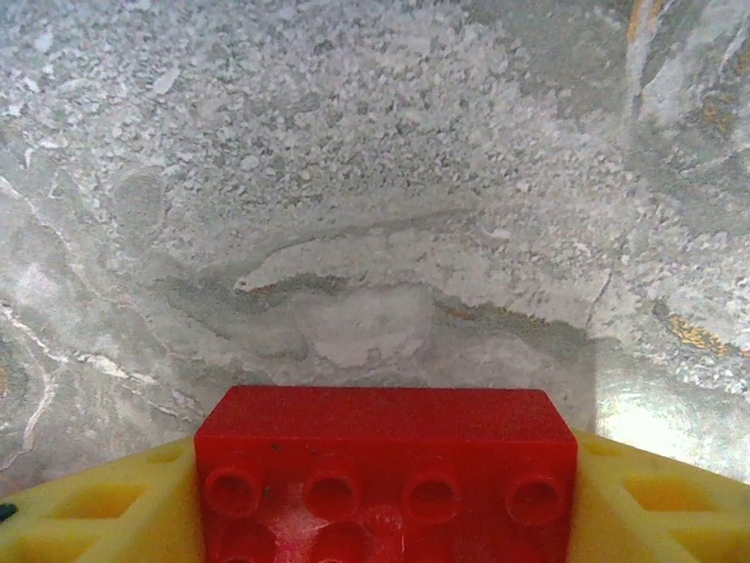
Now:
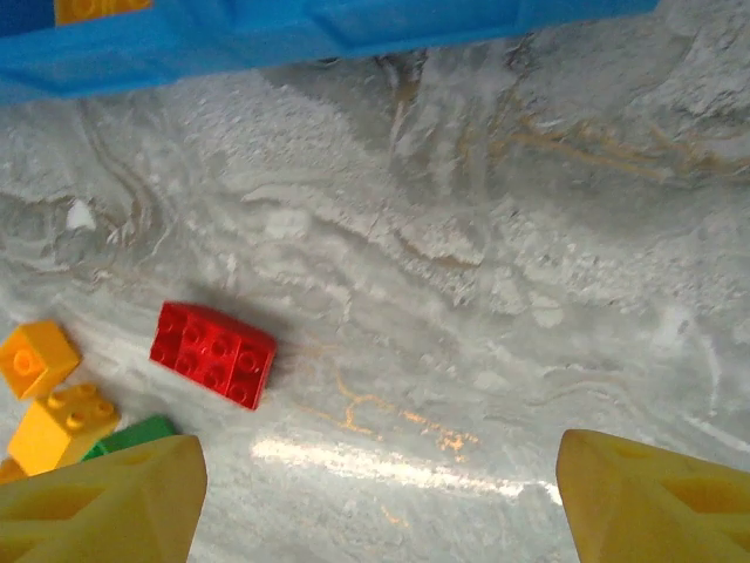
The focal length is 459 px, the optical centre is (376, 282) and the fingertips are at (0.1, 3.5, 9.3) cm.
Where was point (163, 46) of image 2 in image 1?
out of view
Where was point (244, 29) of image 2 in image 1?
out of view
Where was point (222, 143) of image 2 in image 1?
[139, 153]
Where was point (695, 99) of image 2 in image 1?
out of view
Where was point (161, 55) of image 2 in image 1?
out of view
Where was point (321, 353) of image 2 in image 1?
out of view
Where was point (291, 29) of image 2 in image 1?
out of view
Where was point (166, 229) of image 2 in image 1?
[44, 388]
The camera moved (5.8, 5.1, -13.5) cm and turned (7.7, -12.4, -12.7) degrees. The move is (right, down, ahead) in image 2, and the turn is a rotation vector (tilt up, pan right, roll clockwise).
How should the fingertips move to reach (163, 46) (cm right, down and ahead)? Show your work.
Same point in image 1: out of view, so can't triangulate
Depth ≈ 17.3 cm
Right of the camera = (x − centre x) × depth / focal length = (163 − 376) × 17.3 / 459 = -8.0 cm
Down from the camera = (y − centre y) × depth / focal length = (46 − 282) × 17.3 / 459 = -8.9 cm
Offset = (right, down, depth) − fingertips = (-8.0, -8.9, 17.3) − (0.1, 3.5, 9.3) = (-8.1, -12.4, 8.0) cm
Between the fingers? no
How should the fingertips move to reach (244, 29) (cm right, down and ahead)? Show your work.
Same point in image 1: out of view, so can't triangulate
Depth ≈ 16.2 cm
Right of the camera = (x − centre x) × depth / focal length = (244 − 376) × 16.2 / 459 = -4.7 cm
Down from the camera = (y − centre y) × depth / focal length = (29 − 282) × 16.2 / 459 = -8.9 cm
Offset = (right, down, depth) − fingertips = (-4.7, -8.9, 16.2) − (0.1, 3.5, 9.3) = (-4.8, -12.4, 6.9) cm
Between the fingers? no
